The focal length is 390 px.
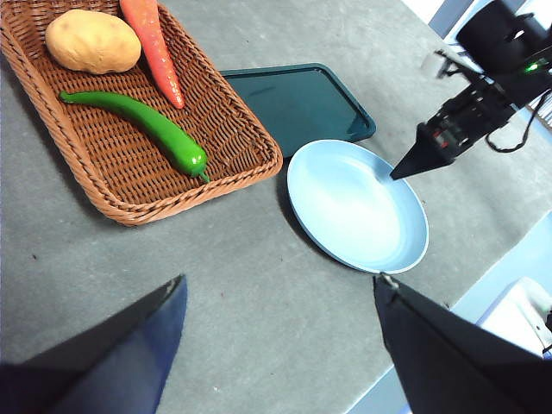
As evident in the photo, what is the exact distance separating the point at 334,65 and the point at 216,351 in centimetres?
53.4

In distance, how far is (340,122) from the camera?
1.933 ft

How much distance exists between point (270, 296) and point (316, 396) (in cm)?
9.6

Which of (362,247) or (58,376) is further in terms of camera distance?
(362,247)

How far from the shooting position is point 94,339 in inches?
3.44

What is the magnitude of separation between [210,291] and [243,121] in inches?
7.58

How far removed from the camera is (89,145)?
38.4 centimetres

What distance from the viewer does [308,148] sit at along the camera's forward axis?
1.628 feet

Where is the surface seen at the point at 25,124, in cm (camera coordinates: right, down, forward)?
(-24.8, -8.0, 37.9)

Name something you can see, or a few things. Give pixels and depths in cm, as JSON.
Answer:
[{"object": "dark green tray", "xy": [297, 99], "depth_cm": 57.9}, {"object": "grey table", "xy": [259, 303], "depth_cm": 37.1}, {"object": "blue plate", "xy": [405, 249], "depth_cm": 48.9}, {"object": "woven basket", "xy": [250, 154], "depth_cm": 43.7}, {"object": "pepper", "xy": [141, 123], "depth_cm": 39.8}]

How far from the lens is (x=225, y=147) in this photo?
0.45 metres

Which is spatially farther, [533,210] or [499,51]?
[533,210]

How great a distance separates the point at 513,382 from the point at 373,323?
0.36 metres

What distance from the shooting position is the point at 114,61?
0.42 metres

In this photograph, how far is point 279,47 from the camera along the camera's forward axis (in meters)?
0.65

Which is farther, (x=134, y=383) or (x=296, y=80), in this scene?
(x=296, y=80)

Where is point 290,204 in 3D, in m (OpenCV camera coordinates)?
(0.009, -0.003, 0.458)

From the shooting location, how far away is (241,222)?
0.42 m
